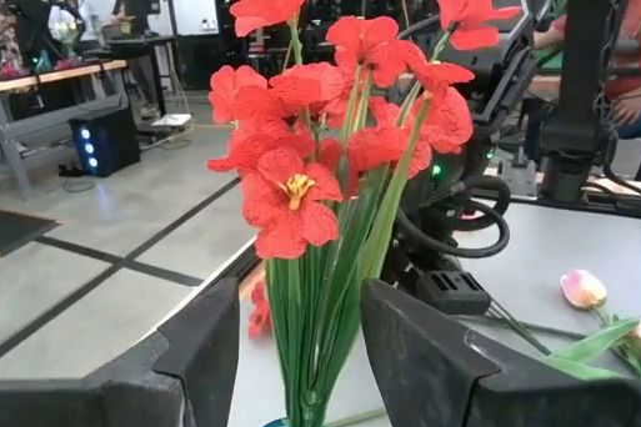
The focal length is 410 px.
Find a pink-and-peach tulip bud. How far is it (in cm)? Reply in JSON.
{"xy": [581, 286], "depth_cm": 43.0}
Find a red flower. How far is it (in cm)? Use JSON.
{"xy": [288, 220], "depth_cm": 12.0}
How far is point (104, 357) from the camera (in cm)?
157.2
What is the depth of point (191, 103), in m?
5.27
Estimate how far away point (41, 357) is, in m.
1.60
